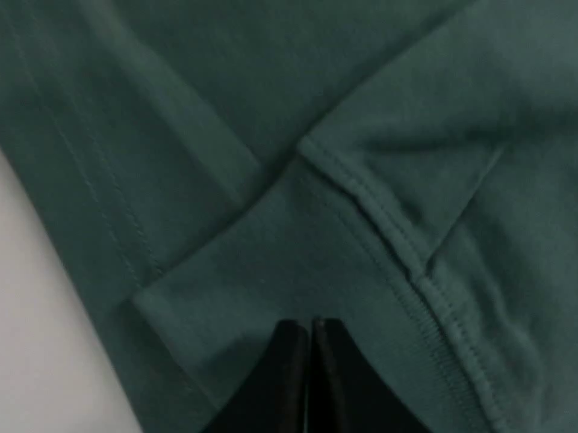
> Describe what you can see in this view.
A dark green piece of fabric with stitched seams fills most of the view, lying in folded, overlapping layers. A pale surface shows at the lower left, and the dark tips of a gripper reach in from the bottom edge.
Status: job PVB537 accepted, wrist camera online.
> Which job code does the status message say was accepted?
The accepted job code is PVB537.
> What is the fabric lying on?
A pale, plain surface
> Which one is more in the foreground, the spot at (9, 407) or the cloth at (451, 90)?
the cloth at (451, 90)
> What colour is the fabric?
The fabric is dark green.
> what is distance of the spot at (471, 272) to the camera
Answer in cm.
The depth is 12.6 cm.
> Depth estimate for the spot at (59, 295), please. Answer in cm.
I'd estimate 14.0 cm.
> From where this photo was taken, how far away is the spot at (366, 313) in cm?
12.7 cm.
